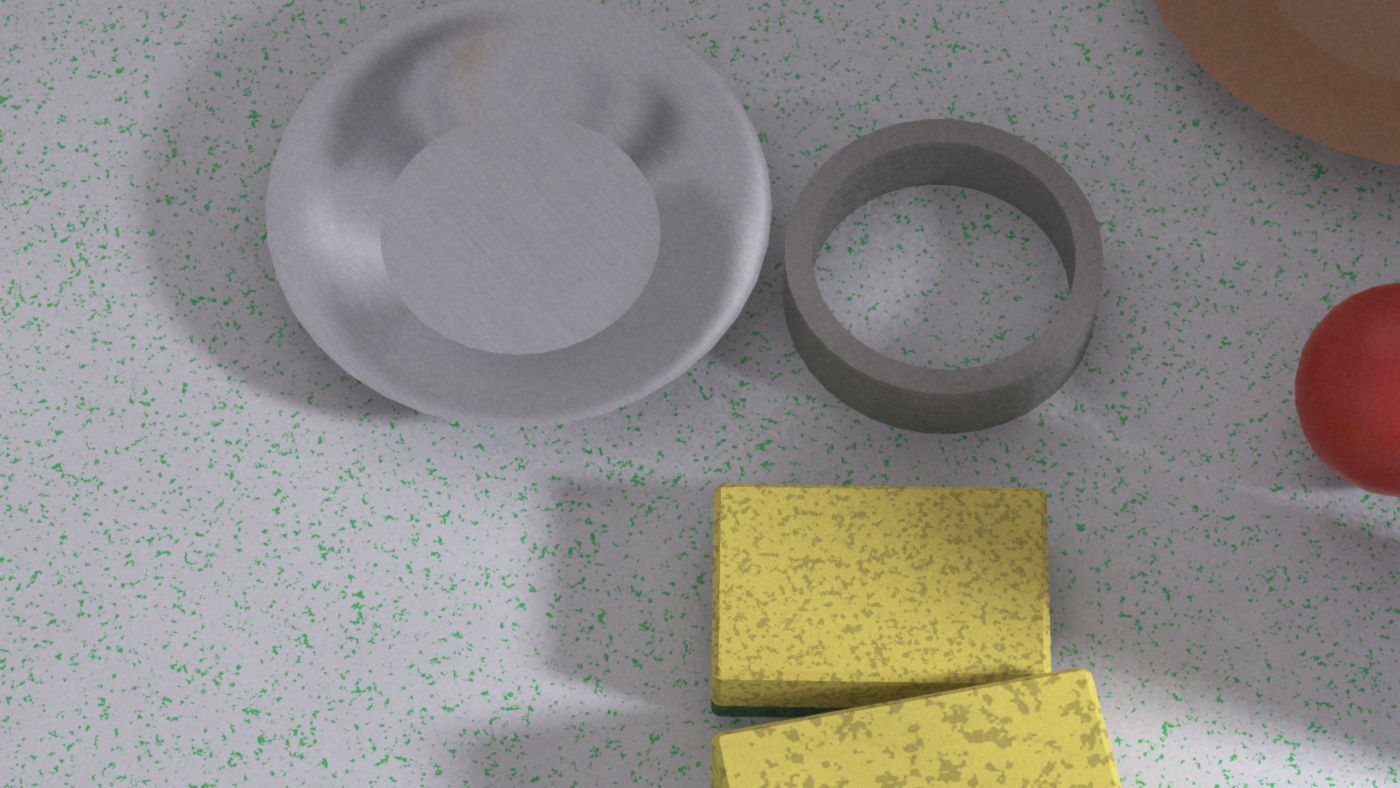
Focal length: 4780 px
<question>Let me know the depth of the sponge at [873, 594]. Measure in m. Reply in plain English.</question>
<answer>The depth of the sponge at [873, 594] is 1.32 m.</answer>
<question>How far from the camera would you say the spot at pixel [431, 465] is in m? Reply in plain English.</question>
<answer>The depth of the spot at pixel [431, 465] is 1.37 m.</answer>
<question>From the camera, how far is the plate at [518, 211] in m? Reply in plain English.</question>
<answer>The plate at [518, 211] has a depth from the camera of 1.40 m.</answer>
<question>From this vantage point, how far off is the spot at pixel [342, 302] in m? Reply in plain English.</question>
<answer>Judging by eye, the spot at pixel [342, 302] is 1.38 m from the camera.</answer>
